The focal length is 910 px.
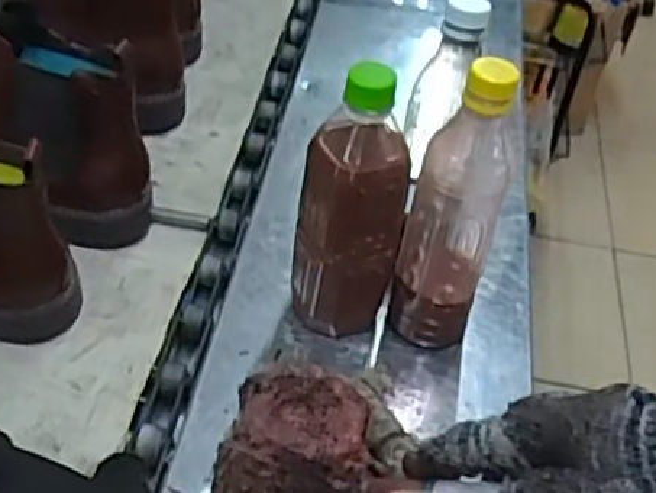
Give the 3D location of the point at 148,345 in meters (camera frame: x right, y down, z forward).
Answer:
(-0.133, 0.074, 0.668)

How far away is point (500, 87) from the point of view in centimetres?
52.7

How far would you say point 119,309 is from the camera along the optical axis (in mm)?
685

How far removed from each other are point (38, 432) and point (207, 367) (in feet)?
0.40

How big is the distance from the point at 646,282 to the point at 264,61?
1.10 meters

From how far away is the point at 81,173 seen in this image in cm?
69.4

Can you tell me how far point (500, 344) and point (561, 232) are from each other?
1382 millimetres

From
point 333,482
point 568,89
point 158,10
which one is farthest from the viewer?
point 568,89

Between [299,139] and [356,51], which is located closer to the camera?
[299,139]

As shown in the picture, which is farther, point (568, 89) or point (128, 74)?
point (568, 89)

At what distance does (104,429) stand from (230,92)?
42.9 centimetres

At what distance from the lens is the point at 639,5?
6.455ft

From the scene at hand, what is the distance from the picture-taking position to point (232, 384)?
603 mm

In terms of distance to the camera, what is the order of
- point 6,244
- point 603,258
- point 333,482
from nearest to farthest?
point 333,482 → point 6,244 → point 603,258

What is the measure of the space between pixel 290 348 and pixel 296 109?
1.011 ft

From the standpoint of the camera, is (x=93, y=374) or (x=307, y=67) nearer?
(x=93, y=374)

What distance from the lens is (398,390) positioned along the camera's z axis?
623 mm

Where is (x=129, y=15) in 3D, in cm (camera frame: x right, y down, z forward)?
(-17.9, -20.9, 81.5)

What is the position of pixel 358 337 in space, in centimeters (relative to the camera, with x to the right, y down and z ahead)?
(2.2, 6.5, 64.8)

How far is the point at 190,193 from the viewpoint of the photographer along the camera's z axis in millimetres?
796

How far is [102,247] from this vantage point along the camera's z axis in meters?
0.73

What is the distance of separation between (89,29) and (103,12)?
2.7cm

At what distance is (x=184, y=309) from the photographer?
0.69m
